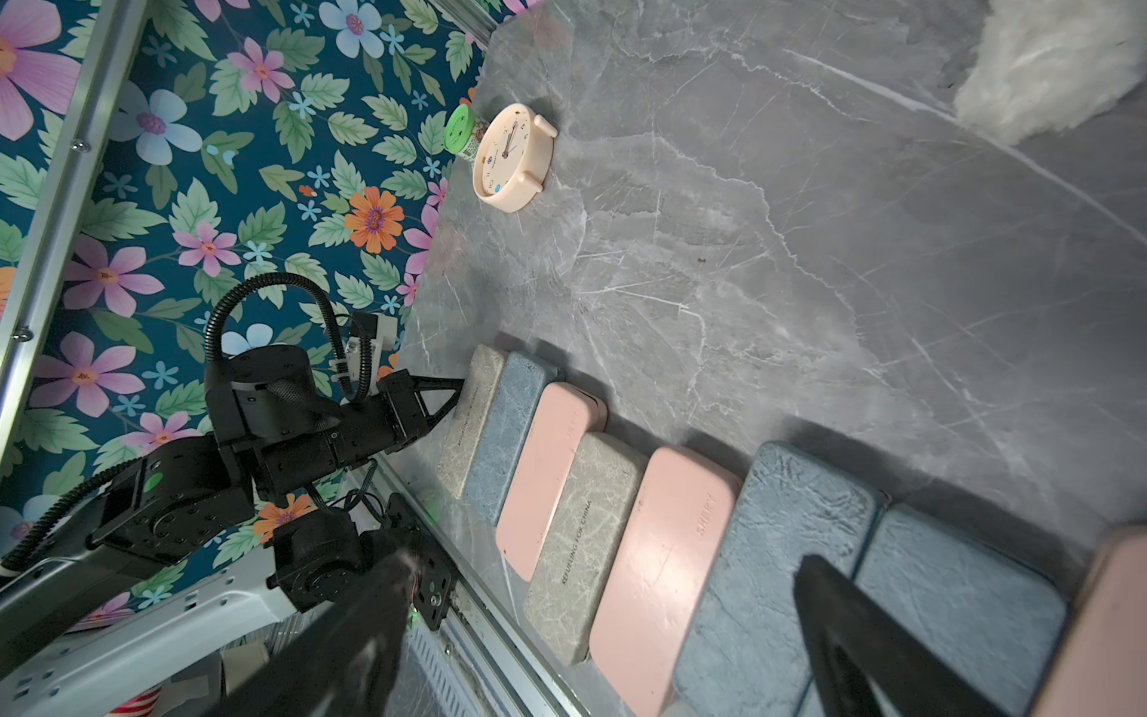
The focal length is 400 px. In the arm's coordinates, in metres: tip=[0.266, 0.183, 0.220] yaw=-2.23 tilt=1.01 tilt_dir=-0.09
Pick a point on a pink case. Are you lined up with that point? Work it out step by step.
Pink case: pixel (687, 496)
Going straight down, the gripper lands at: (799, 535)
Offset right in the picture: about -0.067 m
Offset up in the picture: about 0.020 m
Picture right, in the arm's axes = (cos(yaw), sin(yaw)) = (cos(-2.23), sin(-2.23)) = (-0.612, -0.790)
Picture up, in the arm's axes = (-sin(yaw), cos(yaw)) = (0.790, -0.612)
Move = offset right * picture right + offset up * picture up = -0.067 * (-0.612, -0.790) + 0.020 * (0.790, -0.612) = (0.057, 0.041) m
Target = tip + move = (0.266, 0.183) + (0.057, 0.041) = (0.323, 0.224) m
Distance to move = sqrt(0.057^2 + 0.041^2) = 0.070 m
Lined up (within 0.02 m)? 0.070 >= 0.02, so no
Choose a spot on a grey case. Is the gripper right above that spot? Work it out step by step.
Grey case: pixel (587, 526)
Going straight down, the gripper lands at: (799, 535)
Offset right in the picture: about -0.156 m
Offset up in the picture: about -0.002 m
Picture right, in the arm's axes = (cos(yaw), sin(yaw)) = (cos(-2.23), sin(-2.23)) = (-0.612, -0.790)
Picture up, in the arm's axes = (-sin(yaw), cos(yaw)) = (0.790, -0.612)
Move = offset right * picture right + offset up * picture up = -0.156 * (-0.612, -0.790) + (-0.002) * (0.790, -0.612) = (0.094, 0.124) m
Target = tip + move = (0.266, 0.183) + (0.094, 0.124) = (0.360, 0.307) m
Distance to move = sqrt(0.094^2 + 0.124^2) = 0.156 m
Lined up (within 0.02 m)? 0.156 >= 0.02, so no
